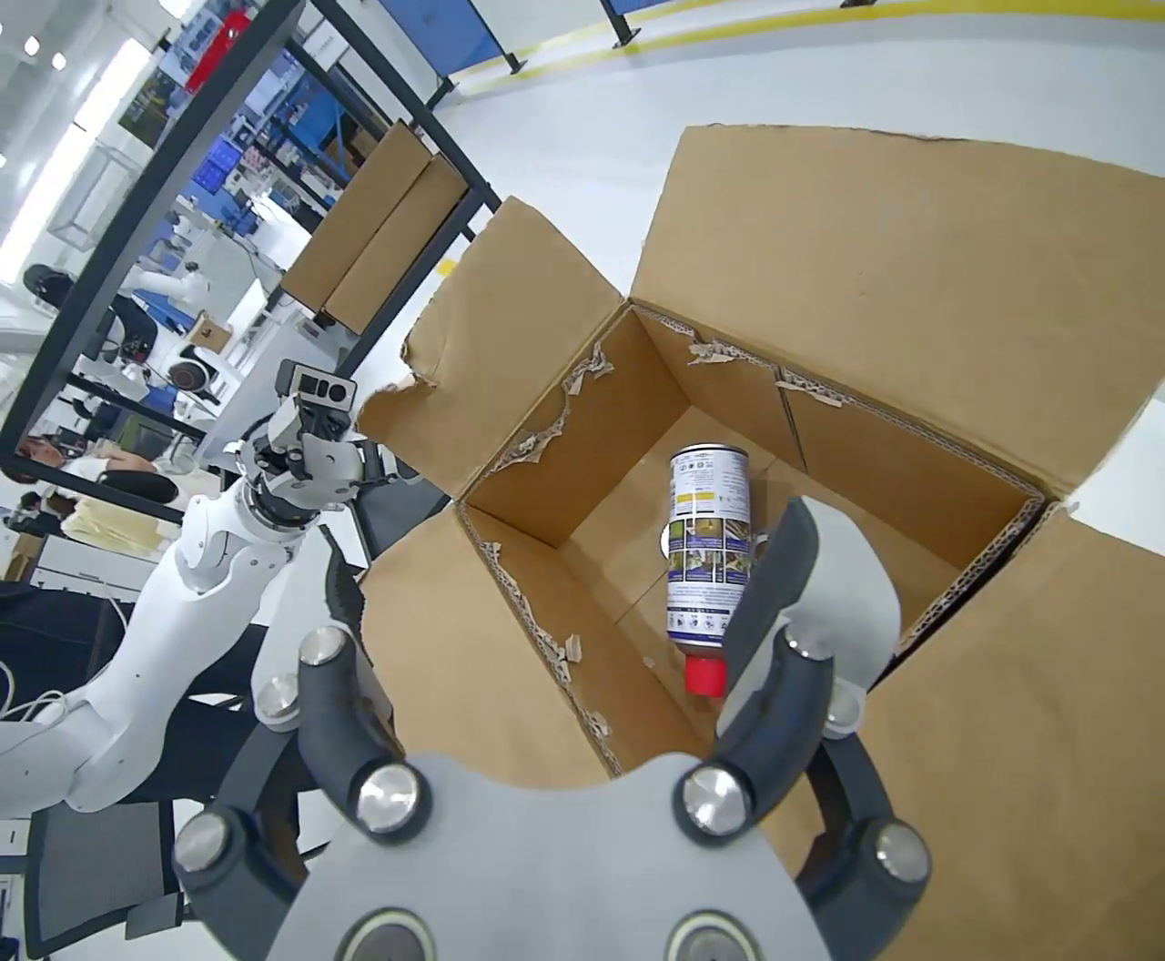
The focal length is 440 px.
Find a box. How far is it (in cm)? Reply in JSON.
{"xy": [439, 188], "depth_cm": 64.8}
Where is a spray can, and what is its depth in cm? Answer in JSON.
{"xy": [710, 521], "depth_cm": 32.9}
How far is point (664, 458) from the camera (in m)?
0.464
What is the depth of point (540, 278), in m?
0.344
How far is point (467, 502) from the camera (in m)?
0.386
